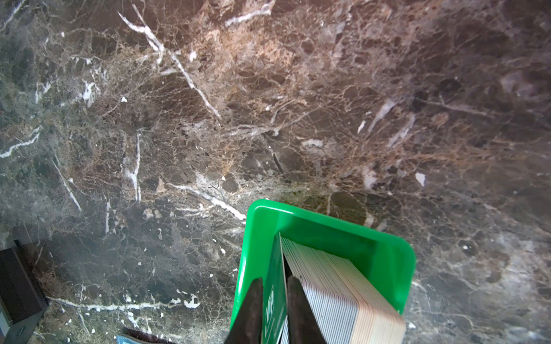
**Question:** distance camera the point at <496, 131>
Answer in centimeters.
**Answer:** About 11.3 cm.

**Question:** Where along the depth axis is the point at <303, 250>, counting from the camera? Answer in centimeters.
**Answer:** About 14.3 cm.

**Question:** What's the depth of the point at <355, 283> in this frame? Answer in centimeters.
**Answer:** About 11.5 cm.

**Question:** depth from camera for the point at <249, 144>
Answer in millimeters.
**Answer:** About 167 mm.

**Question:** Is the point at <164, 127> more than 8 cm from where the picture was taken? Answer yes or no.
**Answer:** Yes.

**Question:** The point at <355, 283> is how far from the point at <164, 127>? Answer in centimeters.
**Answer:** About 21.1 cm.

